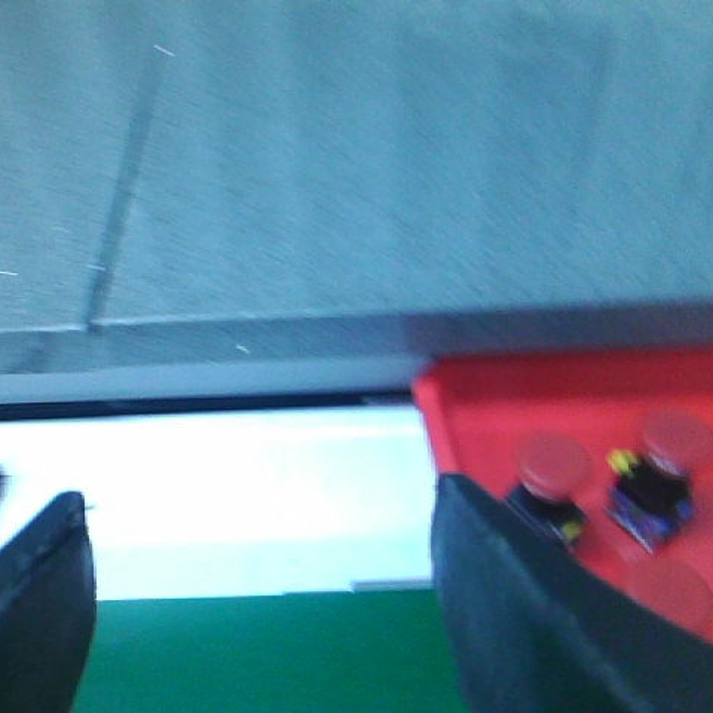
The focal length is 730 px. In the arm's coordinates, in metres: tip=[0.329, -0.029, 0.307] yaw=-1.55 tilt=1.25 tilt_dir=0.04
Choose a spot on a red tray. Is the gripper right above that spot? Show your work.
Red tray: pixel (482, 404)
Where the gripper would land: below the image
Error right in the image ≈ 0.136 m
Error up in the image ≈ 0.292 m
Image right, in the arm's axes = (cos(yaw), sin(yaw)) = (cos(-1.55), sin(-1.55)) = (0.021, -1.000)
Image up, in the arm's axes = (-sin(yaw), cos(yaw)) = (1.000, 0.021)
Move = error right * image right + error up * image up = 0.136 * (0.021, -1.000) + 0.292 * (1.000, 0.021) = (0.295, -0.130) m
Target = tip + move = (0.329, -0.029) + (0.295, -0.130) = (0.624, -0.159) m
Length of the move = sqrt(0.295^2 + (-0.130)^2) = 0.322 m
Lined up (within 0.02 m)? 0.322 >= 0.02, so no
